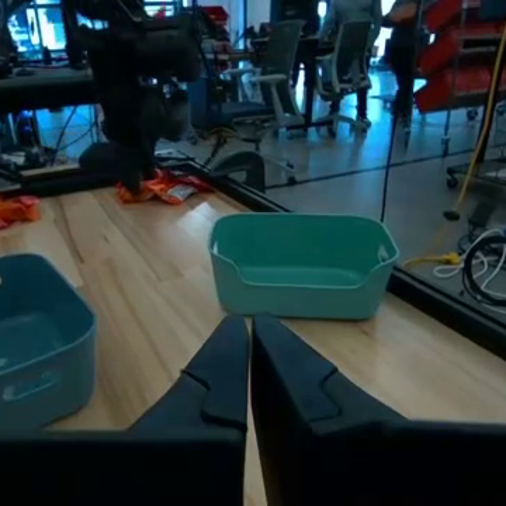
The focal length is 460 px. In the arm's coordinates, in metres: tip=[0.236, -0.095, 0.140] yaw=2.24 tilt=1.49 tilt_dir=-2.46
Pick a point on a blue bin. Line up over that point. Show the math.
Blue bin: pixel (9, 335)
Going straight down, the gripper lands: below the picture
Gap right in the picture ~ -0.172 m
Gap up in the picture ~ 0.224 m
Picture right, in the arm's axes = (cos(yaw), sin(yaw)) = (cos(2.24), sin(2.24)) = (-0.620, 0.784)
Picture up, in the arm's axes = (-sin(yaw), cos(yaw)) = (-0.784, -0.620)
Move = gap right * picture right + gap up * picture up = -0.172 * (-0.620, 0.784) + 0.224 * (-0.784, -0.620) = (-0.069, -0.274) m
Goal = tip + move = (0.236, -0.095) + (-0.069, -0.274) = (0.167, -0.369) m
Distance to move = sqrt((-0.069)**2 + (-0.274)**2) = 0.283 m
Lined up already (within 0.02 m)? 0.283 >= 0.02, so no
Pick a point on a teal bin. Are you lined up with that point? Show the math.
Teal bin: pixel (302, 264)
Going straight down, the gripper lands: below the picture
Gap right in the picture ~ 0.090 m
Gap up in the picture ~ 0.320 m
Picture right, in the arm's axes = (cos(yaw), sin(yaw)) = (cos(2.24), sin(2.24)) = (-0.620, 0.784)
Picture up, in the arm's axes = (-sin(yaw), cos(yaw)) = (-0.784, -0.620)
Move = gap right * picture right + gap up * picture up = 0.090 * (-0.620, 0.784) + 0.320 * (-0.784, -0.620) = (-0.307, -0.128) m
Goal = tip + move = (0.236, -0.095) + (-0.307, -0.128) = (-0.071, -0.223) m
Distance to move = sqrt((-0.307)**2 + (-0.128)**2) = 0.333 m
Lined up (within 0.02 m)? 0.333 >= 0.02, so no
